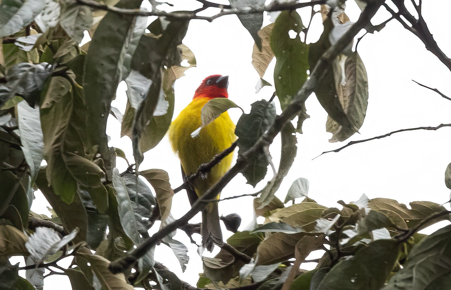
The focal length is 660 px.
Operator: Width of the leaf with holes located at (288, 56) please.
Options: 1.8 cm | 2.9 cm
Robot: 2.9 cm
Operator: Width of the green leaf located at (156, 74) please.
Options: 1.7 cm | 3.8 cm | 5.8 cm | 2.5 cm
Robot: 3.8 cm
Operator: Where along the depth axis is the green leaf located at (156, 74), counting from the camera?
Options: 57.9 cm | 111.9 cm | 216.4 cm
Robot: 57.9 cm
